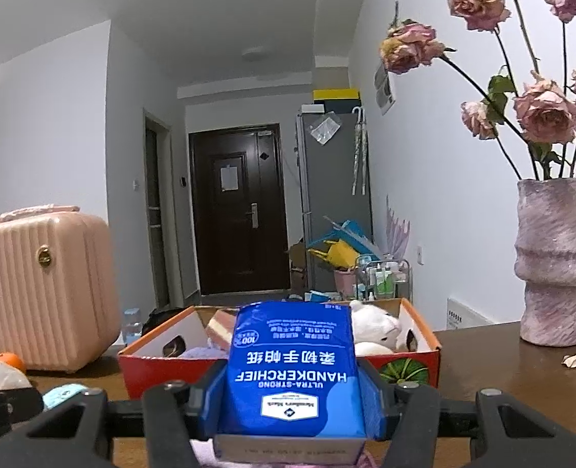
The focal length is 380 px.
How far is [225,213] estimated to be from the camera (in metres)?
4.845

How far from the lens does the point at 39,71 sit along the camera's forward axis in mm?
2553

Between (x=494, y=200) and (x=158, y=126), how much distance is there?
143.77 inches

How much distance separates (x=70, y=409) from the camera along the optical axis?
0.239 feet

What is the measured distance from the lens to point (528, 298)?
1.579 ft

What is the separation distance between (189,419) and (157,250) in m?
3.948

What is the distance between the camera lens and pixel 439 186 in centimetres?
149.8

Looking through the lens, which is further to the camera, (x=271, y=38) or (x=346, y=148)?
(x=271, y=38)

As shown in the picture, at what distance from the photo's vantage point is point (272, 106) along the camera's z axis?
4.733 meters

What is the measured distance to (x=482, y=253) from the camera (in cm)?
113.9

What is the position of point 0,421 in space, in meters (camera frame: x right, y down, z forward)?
(-0.119, 0.072, 0.108)

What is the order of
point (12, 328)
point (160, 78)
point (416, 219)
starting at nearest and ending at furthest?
point (12, 328) < point (416, 219) < point (160, 78)

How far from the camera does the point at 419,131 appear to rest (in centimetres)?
169.4

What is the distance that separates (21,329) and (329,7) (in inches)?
119.44

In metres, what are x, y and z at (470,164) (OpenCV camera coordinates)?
(0.617, -0.251, 1.183)

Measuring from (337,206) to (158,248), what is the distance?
195.8 centimetres

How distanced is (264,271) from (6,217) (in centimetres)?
438.1

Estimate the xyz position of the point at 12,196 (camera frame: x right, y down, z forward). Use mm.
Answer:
(-2312, -388, 2587)

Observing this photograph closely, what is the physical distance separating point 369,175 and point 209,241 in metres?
2.547

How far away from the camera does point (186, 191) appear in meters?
4.678

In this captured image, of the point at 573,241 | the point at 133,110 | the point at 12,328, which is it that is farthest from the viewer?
the point at 133,110

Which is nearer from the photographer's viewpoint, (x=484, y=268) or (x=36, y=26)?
(x=484, y=268)

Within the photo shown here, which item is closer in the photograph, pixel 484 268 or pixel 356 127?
pixel 484 268
